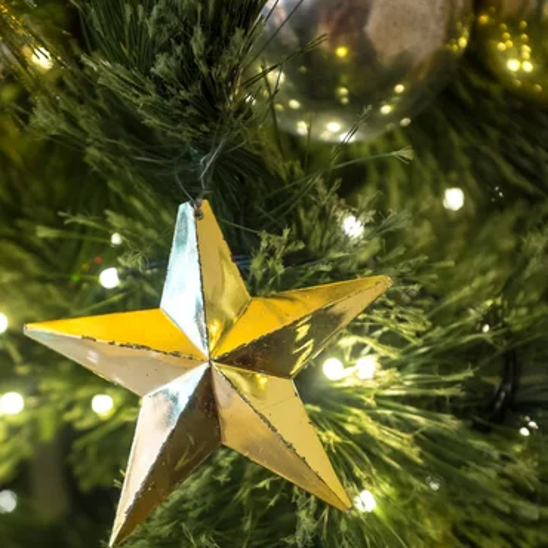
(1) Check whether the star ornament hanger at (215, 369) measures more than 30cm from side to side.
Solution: no
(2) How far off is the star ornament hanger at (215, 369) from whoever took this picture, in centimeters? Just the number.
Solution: 43
